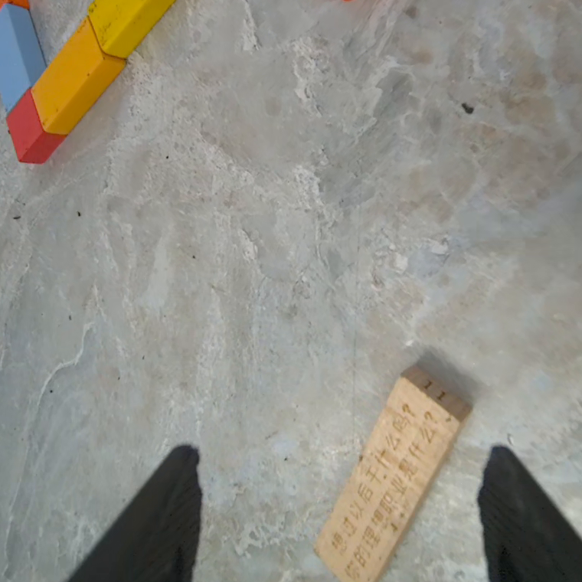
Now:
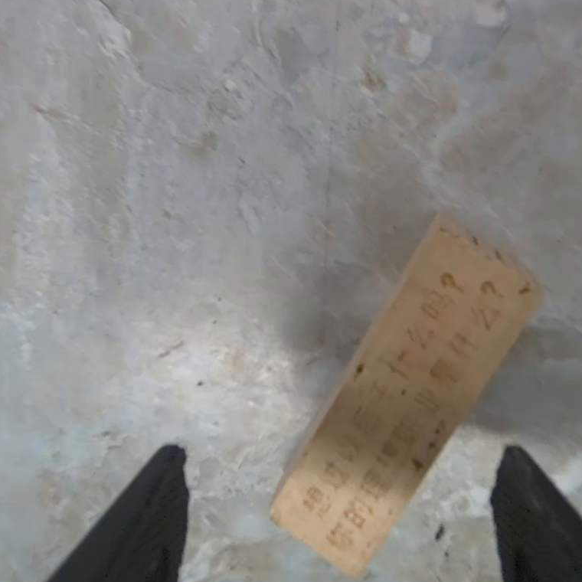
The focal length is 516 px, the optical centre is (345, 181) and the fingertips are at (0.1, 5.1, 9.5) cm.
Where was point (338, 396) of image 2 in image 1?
[351, 475]
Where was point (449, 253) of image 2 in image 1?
[406, 391]
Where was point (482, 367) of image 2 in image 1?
[428, 466]
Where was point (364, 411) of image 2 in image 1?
[364, 486]
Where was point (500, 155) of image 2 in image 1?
[449, 331]
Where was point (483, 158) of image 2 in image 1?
[439, 332]
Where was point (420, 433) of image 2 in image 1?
[395, 506]
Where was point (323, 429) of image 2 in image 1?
[343, 495]
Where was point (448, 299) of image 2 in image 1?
[406, 420]
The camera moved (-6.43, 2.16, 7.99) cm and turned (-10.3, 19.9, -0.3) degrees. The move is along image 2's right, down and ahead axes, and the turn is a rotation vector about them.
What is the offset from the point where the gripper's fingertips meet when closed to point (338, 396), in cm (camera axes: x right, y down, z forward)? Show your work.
In image 1: (351, 475)
Lens distortion: small
With the camera's turn undone = (351, 475) rotated by (10.3, -19.9, 0.3) degrees = (170, 374)
Shift in x = 170 − 338 = -168 px
Pixels from centre = 170 − 345 = -175 px
Depth = (focal length × move right − pixels from centre × move ahead) ÷ shift = (516 × (-6.43) − (-175) × 7.99) ÷ (-168) = (-3317.88 − (-1398.25)) ÷ (-168) = -1919.63 ÷ (-168) = 11.4 cm
Right of the camera ≈ -0.2 cm
Down from the camera ≈ 4.4 cm
Offset = (right, down, depth) − fingertips = (-0.2, 4.4, 11.4) − (0.1, 5.1, 9.5) = (-0.3, -0.7, 1.9) cm
Would closing now pinch that exact spot? no
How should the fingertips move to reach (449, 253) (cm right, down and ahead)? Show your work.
In image 1: (406, 391)
Lens distortion: small
With the camera's turn undone = (406, 391) rotated by (10.3, -19.9, 0.3) degrees = (225, 291)
Shift in x = 225 − 449 = -224 px
Pixels from centre = 225 − 345 = -120 px
Depth = (focal length × move right − pixels from centre × move ahead) ÷ shift = (516 × (-6.43) − (-120) × 7.99) ÷ (-224) = (-3317.88 − (-958.8)) ÷ (-224) = -2359.08 ÷ (-224) = 10.5 cm
Right of the camera = (x − centre x) × depth ÷ focal length = (449 − 345) × 10.5 ÷ 516 = 2.1 cm
Down from the camera = (y − centre y) × depth ÷ focal length = (253 − 181) × 10.5 ÷ 516 = 1.5 cm
Offset = (right, down, depth) − fingertips = (2.1, 1.5, 10.5) − (0.1, 5.1, 9.5) = (2.0, -3.6, 1.0) cm
Would closing now pinch that exact spot? no
